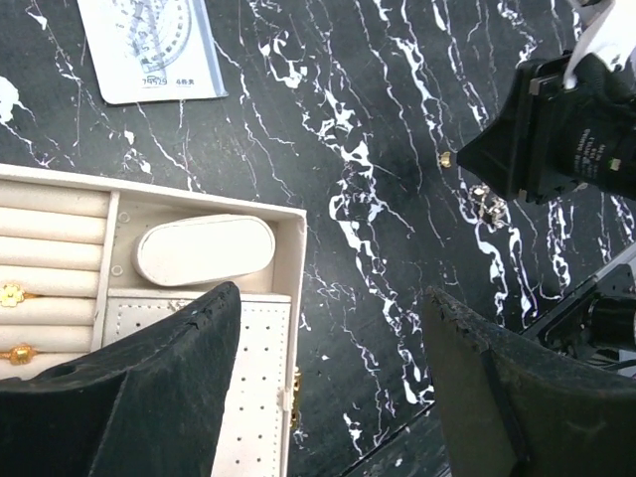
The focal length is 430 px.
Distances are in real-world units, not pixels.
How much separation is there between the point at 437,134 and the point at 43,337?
0.355m

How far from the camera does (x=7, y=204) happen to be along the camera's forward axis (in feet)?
0.669

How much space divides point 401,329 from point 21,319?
11.24 inches

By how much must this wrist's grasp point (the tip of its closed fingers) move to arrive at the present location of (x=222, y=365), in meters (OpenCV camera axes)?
(-0.032, 0.018, -0.023)

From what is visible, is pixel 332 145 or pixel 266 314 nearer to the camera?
pixel 266 314

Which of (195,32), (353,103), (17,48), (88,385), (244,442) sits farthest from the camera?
(353,103)

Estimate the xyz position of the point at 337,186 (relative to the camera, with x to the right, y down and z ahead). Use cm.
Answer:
(1.7, -4.4, 36.1)

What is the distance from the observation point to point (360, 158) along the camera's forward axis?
0.373 metres

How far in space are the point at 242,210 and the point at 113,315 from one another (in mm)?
85

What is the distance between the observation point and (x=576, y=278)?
51.0cm

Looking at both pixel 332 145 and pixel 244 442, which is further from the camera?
pixel 332 145

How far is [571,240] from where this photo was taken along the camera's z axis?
508 mm

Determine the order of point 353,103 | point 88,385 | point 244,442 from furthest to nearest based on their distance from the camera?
point 353,103
point 244,442
point 88,385

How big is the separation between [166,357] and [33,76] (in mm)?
262

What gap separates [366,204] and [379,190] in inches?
0.74

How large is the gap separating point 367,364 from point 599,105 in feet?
0.846

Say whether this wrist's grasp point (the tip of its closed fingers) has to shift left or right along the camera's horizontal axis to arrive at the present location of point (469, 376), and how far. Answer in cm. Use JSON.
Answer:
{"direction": "right", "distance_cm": 3.0}

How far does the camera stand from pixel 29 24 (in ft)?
0.878

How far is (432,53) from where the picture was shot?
41.5 cm

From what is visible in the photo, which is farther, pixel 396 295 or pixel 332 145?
pixel 396 295

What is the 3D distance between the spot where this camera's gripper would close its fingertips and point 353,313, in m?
0.221

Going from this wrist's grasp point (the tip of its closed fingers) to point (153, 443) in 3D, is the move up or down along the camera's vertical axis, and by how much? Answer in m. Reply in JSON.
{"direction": "down", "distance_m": 0.019}

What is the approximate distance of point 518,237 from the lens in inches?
18.19

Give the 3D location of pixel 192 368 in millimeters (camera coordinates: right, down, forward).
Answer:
(-29, 30, 101)

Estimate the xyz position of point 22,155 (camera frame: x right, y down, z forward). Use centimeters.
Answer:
(-17.7, -5.0, 26.3)

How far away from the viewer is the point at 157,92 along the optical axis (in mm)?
298

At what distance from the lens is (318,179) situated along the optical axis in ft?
1.159
